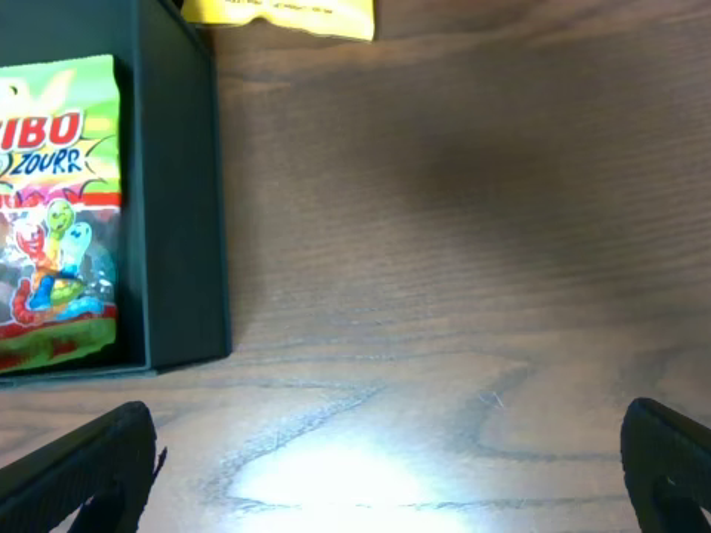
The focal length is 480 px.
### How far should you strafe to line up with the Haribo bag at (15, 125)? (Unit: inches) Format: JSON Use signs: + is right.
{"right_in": -8.3}

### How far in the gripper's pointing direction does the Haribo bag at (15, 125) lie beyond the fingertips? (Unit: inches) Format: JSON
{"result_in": 8.2}

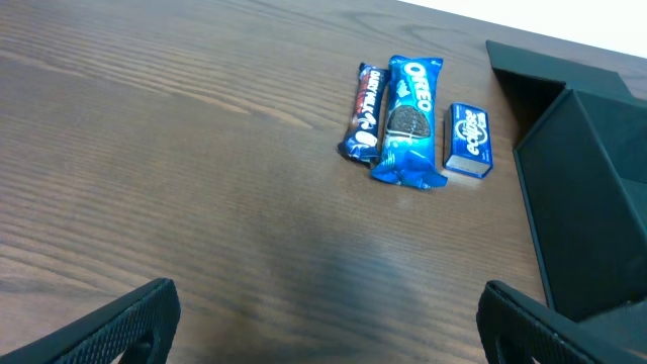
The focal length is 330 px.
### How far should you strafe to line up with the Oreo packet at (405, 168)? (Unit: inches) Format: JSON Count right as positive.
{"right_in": 2.5}

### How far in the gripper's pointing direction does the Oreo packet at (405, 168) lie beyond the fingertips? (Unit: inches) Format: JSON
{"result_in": 6.6}

